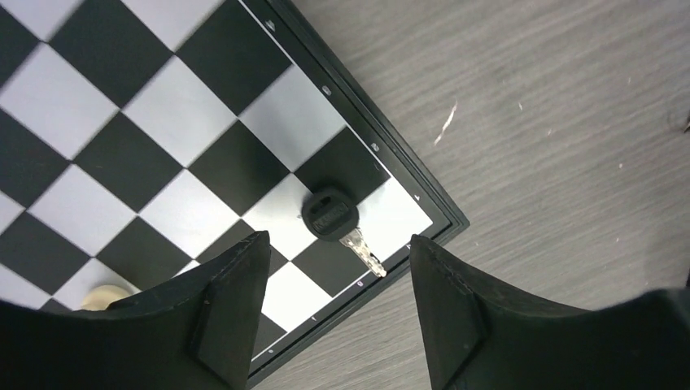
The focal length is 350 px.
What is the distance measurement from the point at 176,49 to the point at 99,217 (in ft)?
0.30

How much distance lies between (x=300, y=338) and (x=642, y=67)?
0.24 meters

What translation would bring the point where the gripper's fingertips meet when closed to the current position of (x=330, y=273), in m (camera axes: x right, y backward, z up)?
(-0.005, -0.047, -0.025)

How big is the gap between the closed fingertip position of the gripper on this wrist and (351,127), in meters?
0.05

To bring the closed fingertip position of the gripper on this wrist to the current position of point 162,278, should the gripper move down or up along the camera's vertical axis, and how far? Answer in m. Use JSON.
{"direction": "down", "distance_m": 0.026}

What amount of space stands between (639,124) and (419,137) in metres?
0.13

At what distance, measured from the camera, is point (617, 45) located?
0.18 meters

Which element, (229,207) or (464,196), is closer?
(229,207)

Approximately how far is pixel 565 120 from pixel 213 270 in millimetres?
198

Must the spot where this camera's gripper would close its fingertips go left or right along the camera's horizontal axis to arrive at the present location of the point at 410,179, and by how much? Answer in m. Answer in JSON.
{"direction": "right", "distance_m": 0.037}

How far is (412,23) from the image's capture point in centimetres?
17.1

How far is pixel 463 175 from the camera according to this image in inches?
8.01

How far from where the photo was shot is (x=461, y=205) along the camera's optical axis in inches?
8.29

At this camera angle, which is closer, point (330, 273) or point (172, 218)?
point (172, 218)

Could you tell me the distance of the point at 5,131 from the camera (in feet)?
0.51

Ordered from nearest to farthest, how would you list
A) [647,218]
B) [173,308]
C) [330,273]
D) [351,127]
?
[173,308] → [351,127] → [330,273] → [647,218]

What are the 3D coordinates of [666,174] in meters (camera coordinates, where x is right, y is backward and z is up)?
(0.199, -0.215, 0.013)

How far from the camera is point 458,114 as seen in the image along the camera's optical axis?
19.0cm

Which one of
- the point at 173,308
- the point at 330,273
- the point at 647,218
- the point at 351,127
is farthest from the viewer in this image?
the point at 647,218

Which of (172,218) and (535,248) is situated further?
(535,248)

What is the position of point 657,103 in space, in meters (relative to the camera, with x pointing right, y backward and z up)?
(0.177, -0.197, 0.052)

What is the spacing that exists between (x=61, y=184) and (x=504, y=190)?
23.4cm

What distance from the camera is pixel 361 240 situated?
0.19 metres

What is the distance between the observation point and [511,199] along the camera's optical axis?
0.21 m

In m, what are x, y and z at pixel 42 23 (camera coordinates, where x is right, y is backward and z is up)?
(-0.122, -0.140, 0.070)

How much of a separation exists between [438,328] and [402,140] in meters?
0.09

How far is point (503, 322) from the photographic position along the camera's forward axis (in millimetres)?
63
